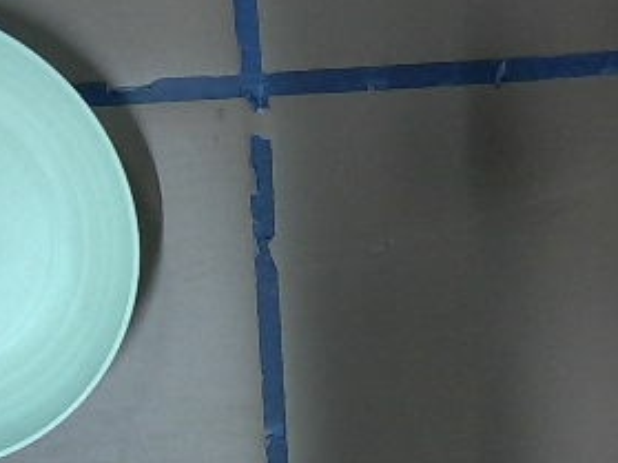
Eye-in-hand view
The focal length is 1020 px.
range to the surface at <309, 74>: 0.446 meters
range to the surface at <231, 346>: 0.463 meters
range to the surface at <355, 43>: 0.444 meters
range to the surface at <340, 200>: 0.455 meters
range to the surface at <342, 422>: 0.471 meters
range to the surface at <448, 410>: 0.471 meters
